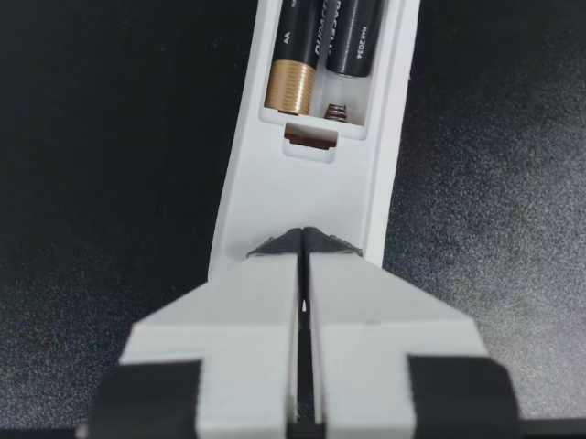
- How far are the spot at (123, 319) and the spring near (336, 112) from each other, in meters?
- 0.094 meters
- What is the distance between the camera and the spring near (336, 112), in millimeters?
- 182 millimeters
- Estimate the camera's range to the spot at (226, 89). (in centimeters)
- 19.5 centimeters
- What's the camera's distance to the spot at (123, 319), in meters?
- 0.186 meters
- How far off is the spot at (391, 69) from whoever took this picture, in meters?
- 0.182 meters
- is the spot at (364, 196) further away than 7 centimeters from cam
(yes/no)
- Yes
